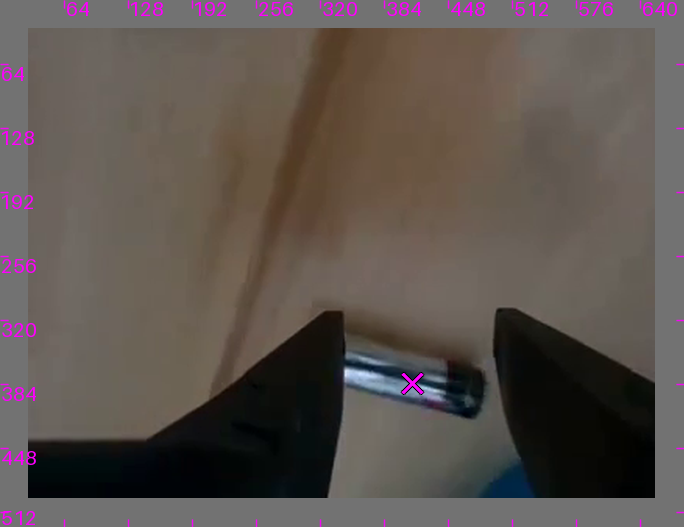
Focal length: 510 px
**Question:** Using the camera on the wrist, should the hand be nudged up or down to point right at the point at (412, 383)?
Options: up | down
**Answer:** down

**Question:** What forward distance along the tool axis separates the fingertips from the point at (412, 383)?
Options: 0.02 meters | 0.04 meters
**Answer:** 0.02 meters

